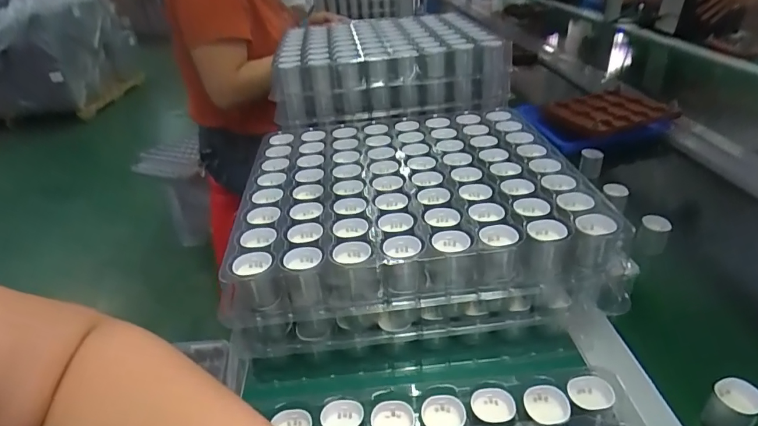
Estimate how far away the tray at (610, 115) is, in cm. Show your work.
Edges: (540, 107), (681, 113)
Real size ≈ 26.0 cm
Size in pixels = √((681 - 540)² + (113 - 107)²) = 141 px
Focal length ≈ 450 px
Distance from the camera = focal length · real size / size in pixels = 450 · 26.0 / 141 = 83.0 cm
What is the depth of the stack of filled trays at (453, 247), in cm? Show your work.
Edges: (218, 276), (631, 223)
Real size ≈ 45.0 cm
Size in pixels = √((631 - 218)² + (276 - 223)²) = 416 px
Distance from the camera = focal length · real size / size in pixels = 450 · 45.0 / 416 = 48.7 cm
